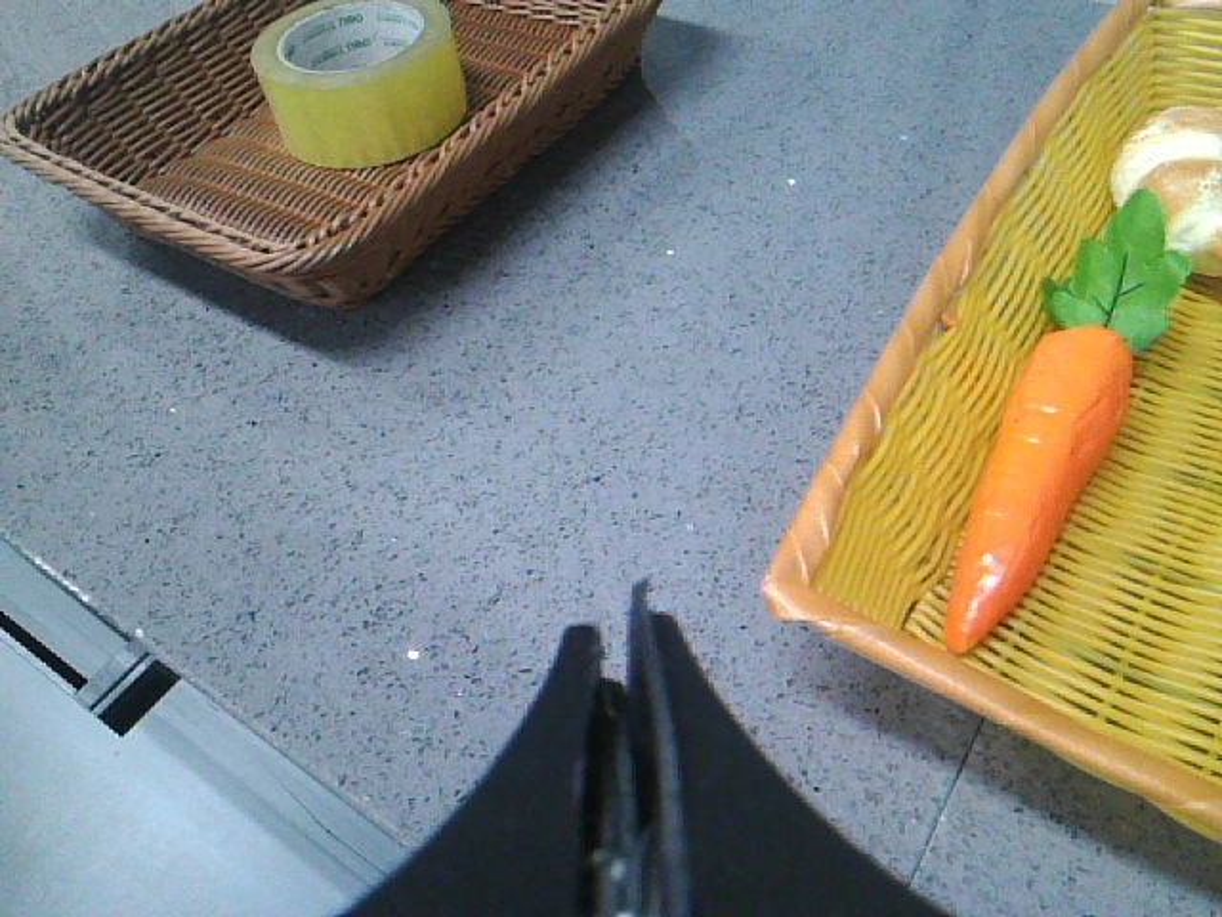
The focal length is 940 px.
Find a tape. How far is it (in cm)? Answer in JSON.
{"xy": [363, 85], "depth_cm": 48.7}
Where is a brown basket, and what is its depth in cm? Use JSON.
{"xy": [159, 132], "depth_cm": 54.3}
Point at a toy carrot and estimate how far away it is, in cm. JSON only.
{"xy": [1066, 405], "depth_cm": 33.4}
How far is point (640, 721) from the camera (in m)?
0.093
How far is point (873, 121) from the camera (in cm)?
53.7
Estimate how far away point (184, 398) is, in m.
0.438
